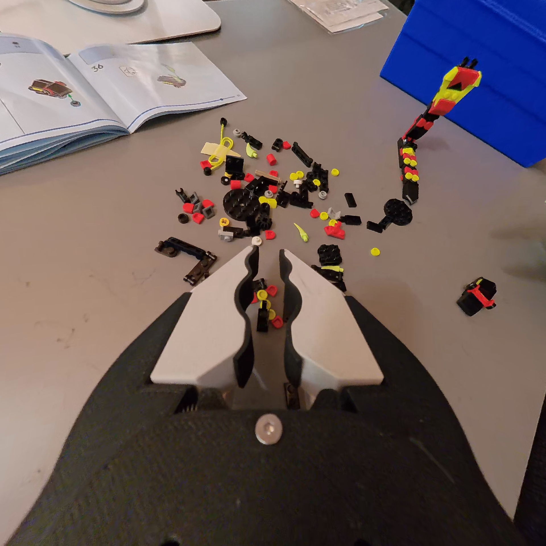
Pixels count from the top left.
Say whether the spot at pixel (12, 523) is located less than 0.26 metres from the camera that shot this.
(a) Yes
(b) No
a
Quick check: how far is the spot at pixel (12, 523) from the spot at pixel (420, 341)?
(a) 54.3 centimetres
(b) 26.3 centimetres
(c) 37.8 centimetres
b
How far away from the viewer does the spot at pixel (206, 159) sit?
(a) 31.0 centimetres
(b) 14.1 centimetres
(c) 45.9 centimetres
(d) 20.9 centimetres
d
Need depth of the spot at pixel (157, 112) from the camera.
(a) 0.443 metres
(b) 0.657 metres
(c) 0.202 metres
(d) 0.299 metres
c
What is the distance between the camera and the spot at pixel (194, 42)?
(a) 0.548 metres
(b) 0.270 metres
b
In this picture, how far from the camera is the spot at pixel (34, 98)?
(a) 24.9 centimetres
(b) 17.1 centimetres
b
